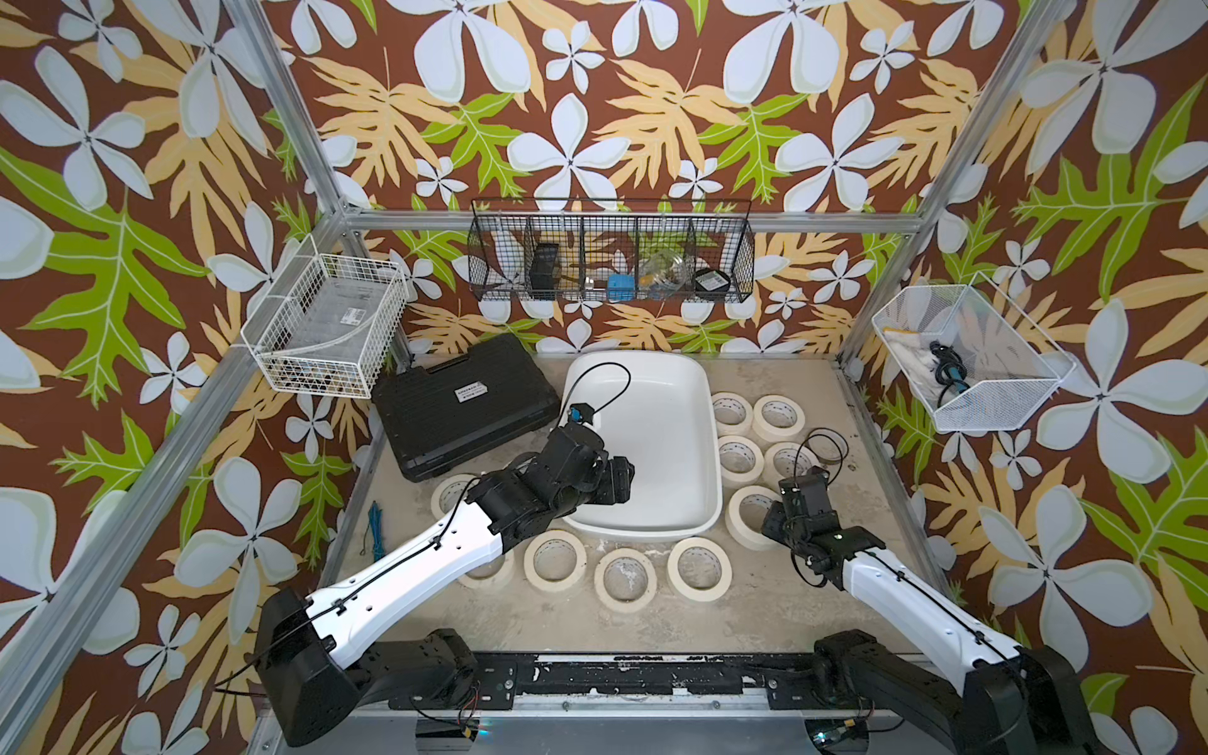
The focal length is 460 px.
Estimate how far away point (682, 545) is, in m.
0.877
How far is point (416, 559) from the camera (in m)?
0.458
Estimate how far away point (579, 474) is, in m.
0.563
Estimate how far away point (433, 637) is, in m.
0.639
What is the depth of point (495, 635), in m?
0.805
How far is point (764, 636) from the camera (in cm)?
80.7
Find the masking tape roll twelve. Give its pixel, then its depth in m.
(699, 569), 0.880 m
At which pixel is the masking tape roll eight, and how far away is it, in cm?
(733, 414), 111.5 cm
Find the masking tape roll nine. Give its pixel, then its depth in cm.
(626, 607), 79.9 cm
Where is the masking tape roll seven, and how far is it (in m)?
(570, 581), 0.833 m
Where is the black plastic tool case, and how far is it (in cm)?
(456, 410), 103.9 cm
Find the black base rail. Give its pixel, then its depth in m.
(810, 679), 0.738 m
